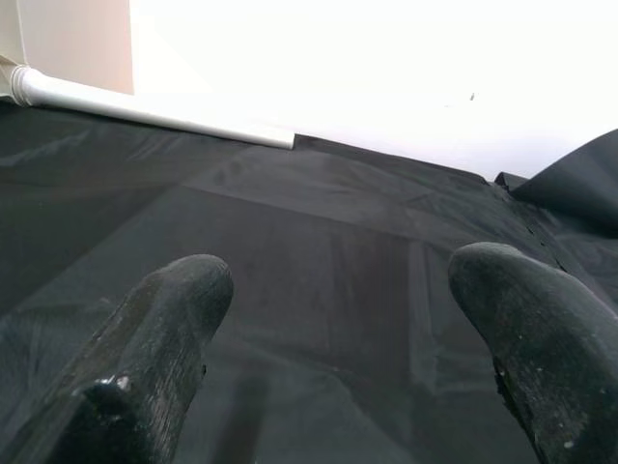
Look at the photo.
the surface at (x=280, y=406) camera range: 16 centimeters
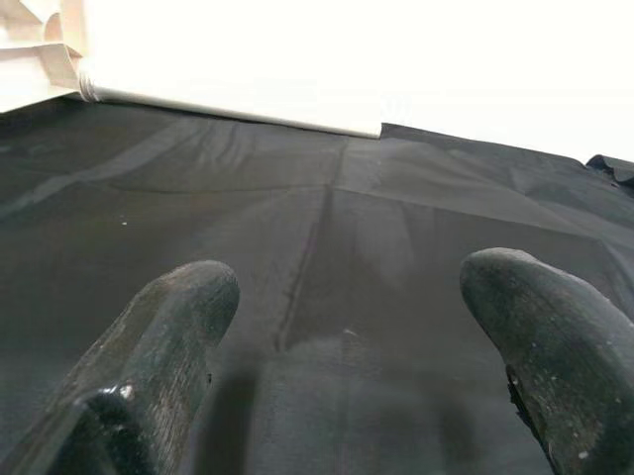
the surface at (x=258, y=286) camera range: 20 centimeters
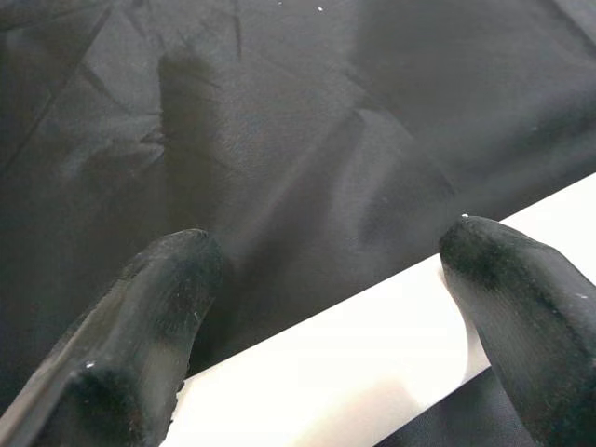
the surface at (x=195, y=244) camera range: 9 centimeters
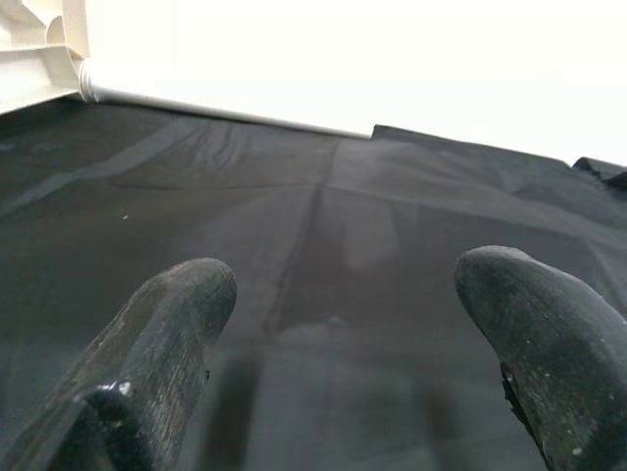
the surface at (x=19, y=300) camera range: 17 centimeters
